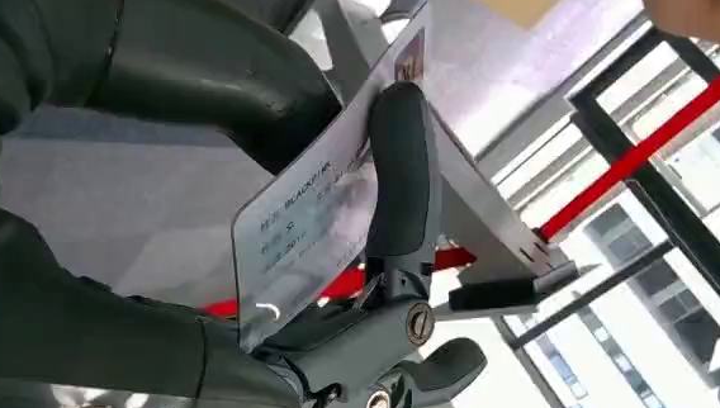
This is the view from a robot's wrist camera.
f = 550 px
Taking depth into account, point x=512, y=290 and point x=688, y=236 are 2.5 meters apart.
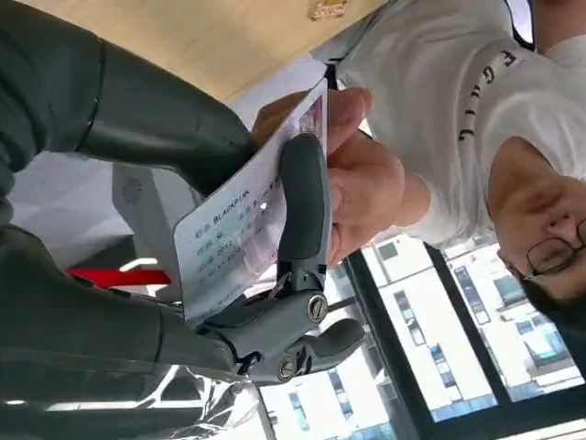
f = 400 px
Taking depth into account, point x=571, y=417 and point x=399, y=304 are 1.4 meters apart.
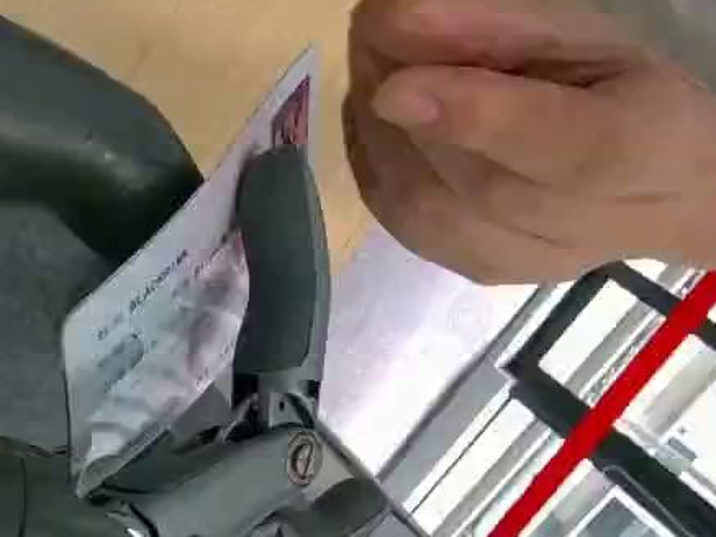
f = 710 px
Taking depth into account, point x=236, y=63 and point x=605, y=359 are 3.8 meters apart.
